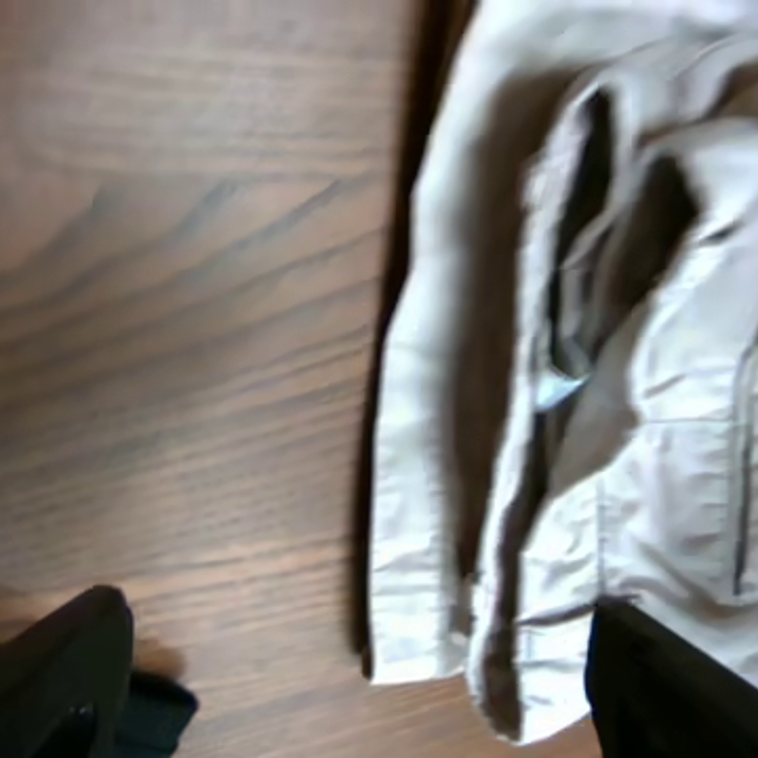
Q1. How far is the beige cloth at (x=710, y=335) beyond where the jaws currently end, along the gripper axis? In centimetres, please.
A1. The beige cloth at (x=710, y=335): 15.2 centimetres.

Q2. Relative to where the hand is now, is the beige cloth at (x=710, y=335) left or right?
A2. Right!

